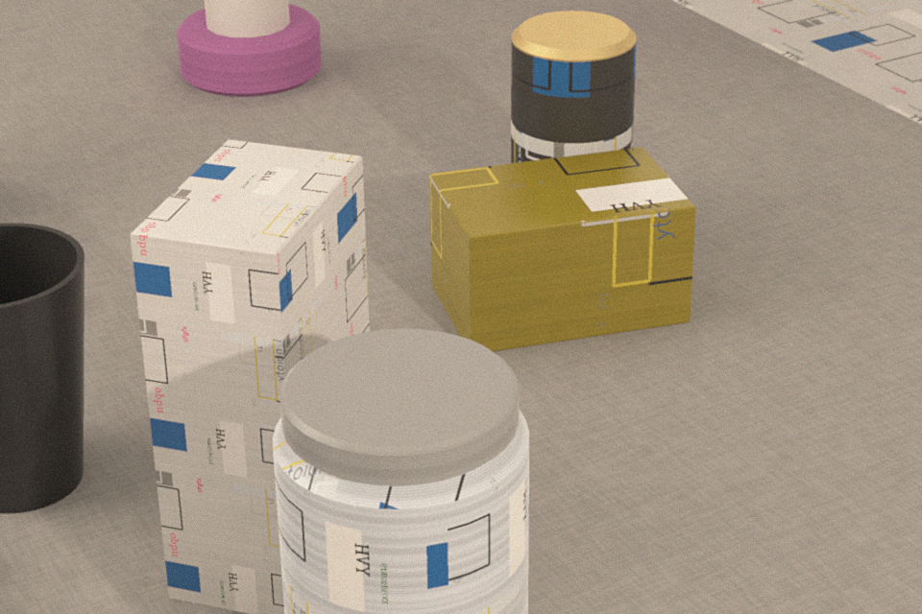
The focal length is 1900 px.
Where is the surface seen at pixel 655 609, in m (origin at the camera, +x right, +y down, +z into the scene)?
(0.079, 0.123, 0.770)

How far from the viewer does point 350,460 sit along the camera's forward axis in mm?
603

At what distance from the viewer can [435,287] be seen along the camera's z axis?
3.296 feet

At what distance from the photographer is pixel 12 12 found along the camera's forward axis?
138.9cm

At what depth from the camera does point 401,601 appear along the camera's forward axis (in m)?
0.623

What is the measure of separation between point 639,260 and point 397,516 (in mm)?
371

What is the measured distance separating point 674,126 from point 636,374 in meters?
0.306

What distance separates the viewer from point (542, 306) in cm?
94.7

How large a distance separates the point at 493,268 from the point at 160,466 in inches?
9.44

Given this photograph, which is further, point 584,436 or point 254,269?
point 584,436

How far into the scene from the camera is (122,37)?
1.342 meters

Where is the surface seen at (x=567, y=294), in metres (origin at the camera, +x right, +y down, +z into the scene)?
(0.053, -0.006, 0.947)

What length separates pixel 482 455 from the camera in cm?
61.2

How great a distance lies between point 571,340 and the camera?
0.962 m

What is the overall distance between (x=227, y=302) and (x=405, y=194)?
0.422 meters

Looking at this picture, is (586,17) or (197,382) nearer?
(197,382)

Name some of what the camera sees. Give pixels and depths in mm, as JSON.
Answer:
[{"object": "jar", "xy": [402, 479], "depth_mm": 604}]

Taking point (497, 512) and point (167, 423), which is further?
point (167, 423)
